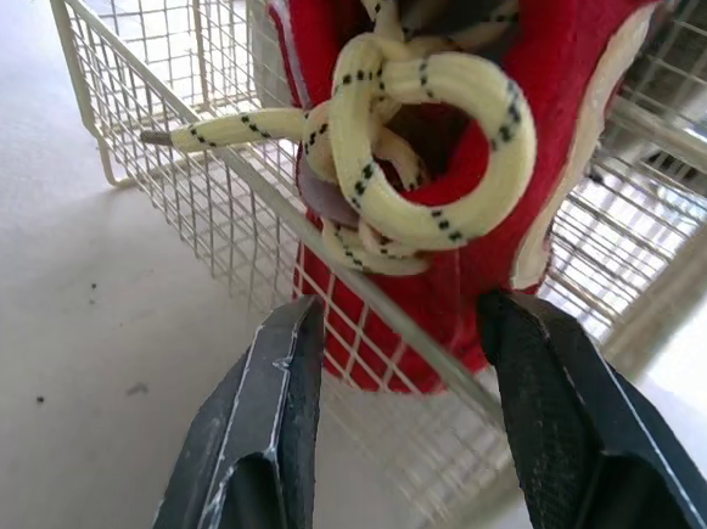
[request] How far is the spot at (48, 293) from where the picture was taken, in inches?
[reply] 8.4 inches
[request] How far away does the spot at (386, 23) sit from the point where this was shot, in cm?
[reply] 8.1 centimeters
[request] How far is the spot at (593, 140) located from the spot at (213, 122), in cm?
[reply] 8.0 centimeters
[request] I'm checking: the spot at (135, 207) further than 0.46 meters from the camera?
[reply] nope
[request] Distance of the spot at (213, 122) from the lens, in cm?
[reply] 10.5 centimeters
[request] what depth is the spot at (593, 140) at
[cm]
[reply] 9.4 centimeters
